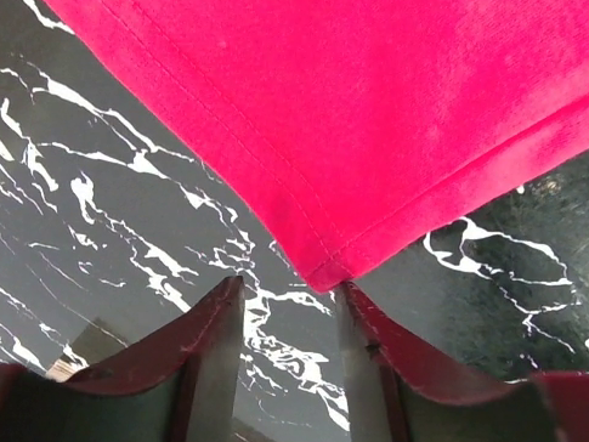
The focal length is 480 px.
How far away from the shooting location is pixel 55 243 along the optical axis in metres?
0.200

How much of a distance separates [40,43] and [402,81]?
0.355 feet

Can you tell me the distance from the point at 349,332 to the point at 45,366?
23.8 cm

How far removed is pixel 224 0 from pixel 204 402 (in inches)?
3.50

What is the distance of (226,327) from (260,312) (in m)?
0.078

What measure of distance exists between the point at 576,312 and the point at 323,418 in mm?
122

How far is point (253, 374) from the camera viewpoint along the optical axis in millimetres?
211

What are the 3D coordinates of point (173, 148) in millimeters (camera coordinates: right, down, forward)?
(-38, -23, 149)

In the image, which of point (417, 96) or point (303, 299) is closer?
point (417, 96)

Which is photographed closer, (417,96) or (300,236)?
(417,96)

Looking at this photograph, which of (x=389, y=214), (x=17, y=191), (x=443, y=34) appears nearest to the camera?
(x=443, y=34)

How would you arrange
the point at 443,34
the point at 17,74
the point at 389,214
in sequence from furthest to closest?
the point at 17,74 → the point at 389,214 → the point at 443,34

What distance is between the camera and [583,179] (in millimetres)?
113

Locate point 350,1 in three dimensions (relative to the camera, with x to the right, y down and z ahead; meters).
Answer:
(0.012, -0.047, 0.103)

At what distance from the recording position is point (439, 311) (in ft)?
0.502

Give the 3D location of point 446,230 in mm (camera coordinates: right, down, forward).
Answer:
(43, 3, 134)

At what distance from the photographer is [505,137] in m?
0.107

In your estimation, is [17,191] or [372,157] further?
[17,191]

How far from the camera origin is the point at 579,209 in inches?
4.64

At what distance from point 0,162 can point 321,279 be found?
132 millimetres

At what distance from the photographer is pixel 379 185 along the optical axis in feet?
0.405

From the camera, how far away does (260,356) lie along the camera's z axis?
0.201 metres

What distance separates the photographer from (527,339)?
14.8 centimetres
